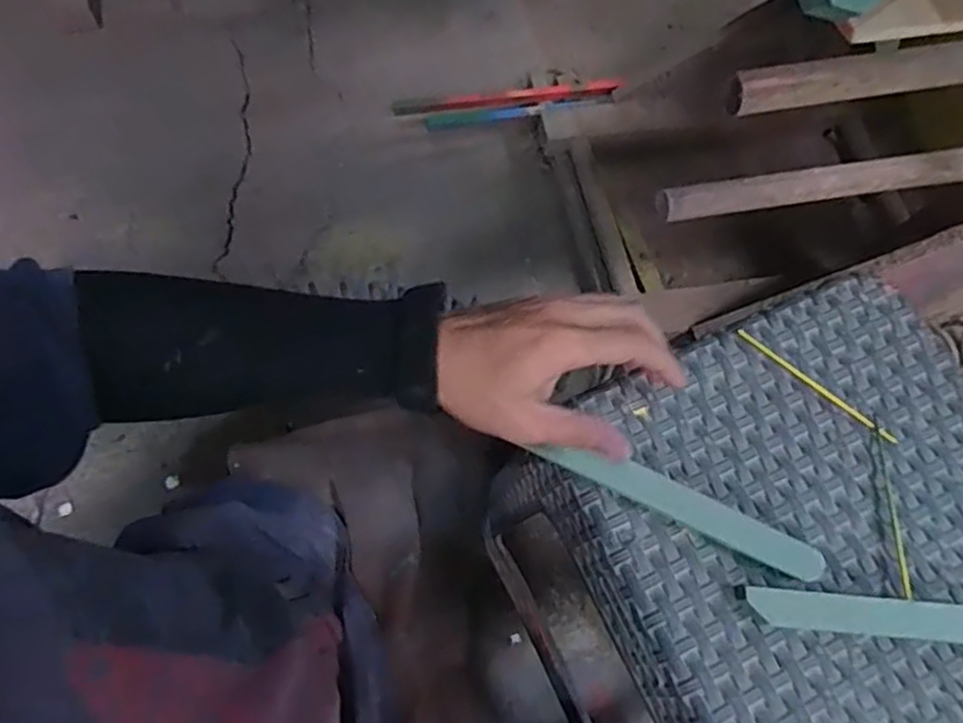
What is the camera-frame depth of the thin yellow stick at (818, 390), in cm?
45.6
